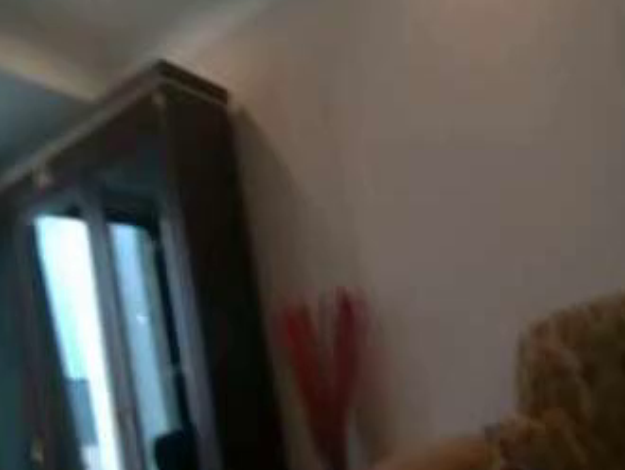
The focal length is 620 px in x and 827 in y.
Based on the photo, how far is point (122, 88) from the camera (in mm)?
2704

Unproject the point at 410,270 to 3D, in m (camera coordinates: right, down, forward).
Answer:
(0.392, 0.102, 2.419)

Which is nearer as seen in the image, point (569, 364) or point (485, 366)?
point (569, 364)

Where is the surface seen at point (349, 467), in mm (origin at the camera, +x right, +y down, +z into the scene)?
(155, 710, 2479)

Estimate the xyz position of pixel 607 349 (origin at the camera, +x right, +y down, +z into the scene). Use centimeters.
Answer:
(88.2, 25.1, 171.9)

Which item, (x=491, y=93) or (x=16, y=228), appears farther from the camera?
(x=16, y=228)

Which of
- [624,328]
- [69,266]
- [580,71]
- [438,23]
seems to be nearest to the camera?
[624,328]

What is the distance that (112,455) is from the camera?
104.52 inches

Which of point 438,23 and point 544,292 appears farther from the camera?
point 438,23

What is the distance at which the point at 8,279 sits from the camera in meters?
3.094

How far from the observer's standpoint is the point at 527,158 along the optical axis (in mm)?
2189

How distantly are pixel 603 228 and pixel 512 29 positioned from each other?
0.655 meters

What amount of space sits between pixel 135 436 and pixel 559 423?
5.778 feet

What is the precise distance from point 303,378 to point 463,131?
939 millimetres

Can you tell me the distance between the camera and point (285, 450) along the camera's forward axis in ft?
8.782

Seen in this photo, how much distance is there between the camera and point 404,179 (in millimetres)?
2463

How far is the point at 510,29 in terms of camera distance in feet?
7.442

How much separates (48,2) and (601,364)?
2615 millimetres

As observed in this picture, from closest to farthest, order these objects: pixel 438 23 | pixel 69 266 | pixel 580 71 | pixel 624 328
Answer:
1. pixel 624 328
2. pixel 580 71
3. pixel 438 23
4. pixel 69 266

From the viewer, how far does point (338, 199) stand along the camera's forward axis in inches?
103.68

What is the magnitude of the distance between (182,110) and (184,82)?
105 mm

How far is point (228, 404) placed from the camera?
2.469 meters

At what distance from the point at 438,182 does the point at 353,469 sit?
931 mm
